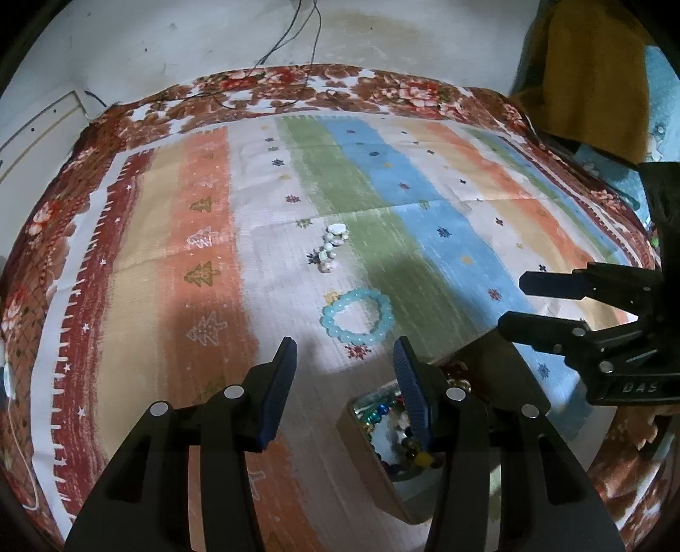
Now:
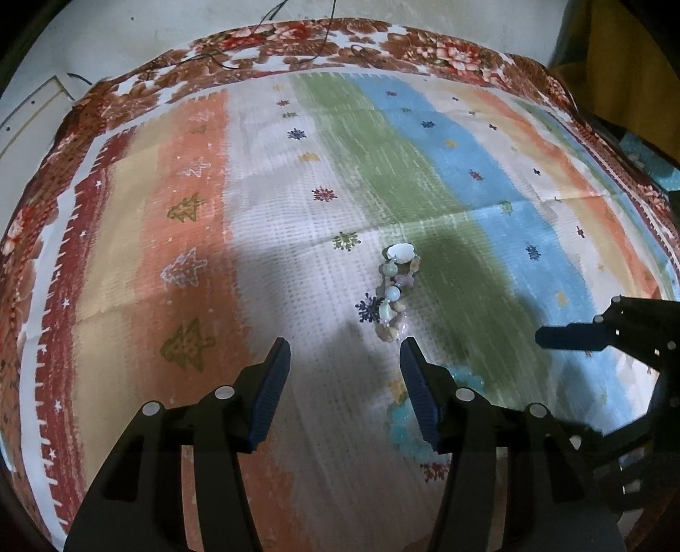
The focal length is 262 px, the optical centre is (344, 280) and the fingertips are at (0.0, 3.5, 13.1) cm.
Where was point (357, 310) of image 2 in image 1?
[307, 257]
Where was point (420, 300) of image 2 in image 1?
[347, 253]
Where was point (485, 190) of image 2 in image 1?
[409, 194]
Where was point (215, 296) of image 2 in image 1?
[222, 250]
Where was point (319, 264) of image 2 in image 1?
[286, 234]
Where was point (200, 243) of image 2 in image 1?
[213, 223]
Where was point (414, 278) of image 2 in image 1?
[344, 241]
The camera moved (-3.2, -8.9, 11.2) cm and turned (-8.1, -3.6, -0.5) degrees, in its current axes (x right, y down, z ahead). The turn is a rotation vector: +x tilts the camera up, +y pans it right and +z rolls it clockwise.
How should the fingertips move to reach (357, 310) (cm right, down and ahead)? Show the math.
Same point in image 1: (307, 257)
Lens distortion: small
Corrected for the turn = (307, 257) rotated by (8.1, 3.6, 0.5) degrees = (323, 219)
Disparity in y = 219 − 310 = -91 px
Pixels from centre = 219 − 280 = -61 px
Depth = (focal length × move down − pixels from centre × move ahead) / disparity = (262 × (-8.9) − (-61) × 11.2) / (-91) = (-2331.8 − (-683.2)) / (-91) = -1648.6 / (-91) = 18.1 cm
Right of the camera = (x − centre x) × depth / focal length = (357 − 344) × 18.1 / 262 = 0.9 cm
Down from the camera = (y − centre y) × depth / focal length = (310 − 280) × 18.1 / 262 = 2.1 cm
Offset = (right, down, depth) − fingertips = (0.9, 2.1, 18.1) − (0.0, 3.5, 13.1) = (0.9, -1.4, 5.0) cm
Would closing now pinch that exact spot? no
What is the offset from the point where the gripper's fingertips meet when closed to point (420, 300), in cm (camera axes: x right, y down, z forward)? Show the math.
Same point in image 1: (347, 253)
Lens distortion: small
Corrected for the turn = (347, 253) rotated by (8.1, 3.6, 0.5) degrees = (364, 215)
Disparity in y = 215 − 300 = -85 px
Pixels from centre = 215 − 280 = -65 px
Depth = (focal length × move down − pixels from centre × move ahead) / disparity = (262 × (-8.9) − (-65) × 11.2) / (-85) = (-2331.8 − (-728)) / (-85) = -1603.8 / (-85) = 18.9 cm
Right of the camera ≈ 5.6 cm
Down from the camera ≈ 1.5 cm
Offset = (right, down, depth) − fingertips = (5.6, 1.5, 18.9) − (0.0, 3.5, 13.1) = (5.6, -2.0, 5.8) cm
Would closing now pinch that exact spot? no
